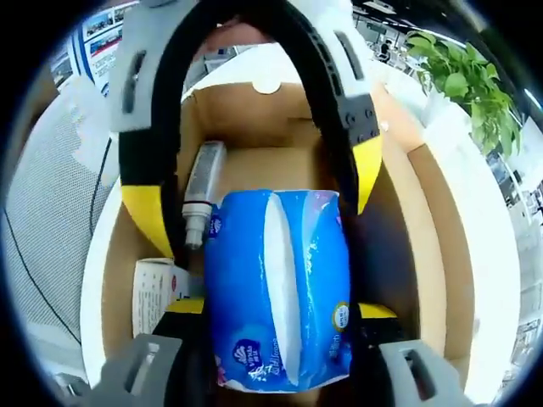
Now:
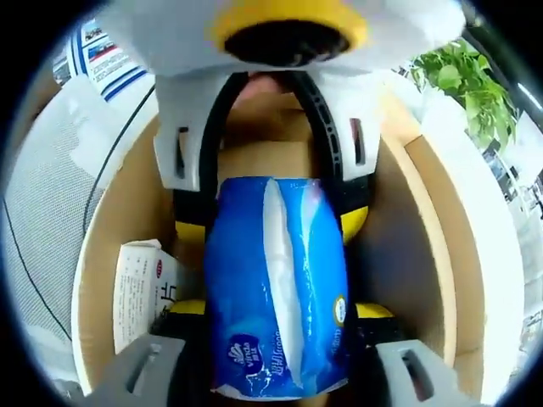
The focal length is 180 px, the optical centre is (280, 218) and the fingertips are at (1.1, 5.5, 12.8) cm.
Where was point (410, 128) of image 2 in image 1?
[413, 134]
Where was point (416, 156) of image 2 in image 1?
[417, 163]
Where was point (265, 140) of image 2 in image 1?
[267, 146]
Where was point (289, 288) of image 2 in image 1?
[288, 297]
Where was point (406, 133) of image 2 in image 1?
[409, 139]
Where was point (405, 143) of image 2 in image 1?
[407, 150]
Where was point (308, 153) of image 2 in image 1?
[312, 159]
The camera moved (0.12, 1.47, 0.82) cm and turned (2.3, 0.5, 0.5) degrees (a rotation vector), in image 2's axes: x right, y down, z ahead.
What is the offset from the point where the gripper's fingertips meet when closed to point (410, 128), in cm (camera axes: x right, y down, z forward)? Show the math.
In image 1: (413, 134)
Lens distortion: too large to triangulate
Depth by eye ≈ 17.4 cm
Right of the camera ≈ 17.7 cm
Down from the camera ≈ -12.3 cm
From the fingertips = (right, down, depth) − fingertips = (17.7, -12.3, 17.4) − (1.1, 5.5, 12.8) = (16.6, -17.8, 4.6) cm
If I closed now, would that point be between the fingertips? no
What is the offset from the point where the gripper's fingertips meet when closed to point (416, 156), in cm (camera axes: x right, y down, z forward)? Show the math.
In image 1: (417, 163)
Lens distortion: too large to triangulate
Depth by eye ≈ 18.5 cm
Right of the camera ≈ 18.8 cm
Down from the camera ≈ -8.6 cm
From the fingertips = (right, down, depth) − fingertips = (18.8, -8.6, 18.5) − (1.1, 5.5, 12.8) = (17.7, -14.1, 5.7) cm
If I closed now, would that point be between the fingertips? no
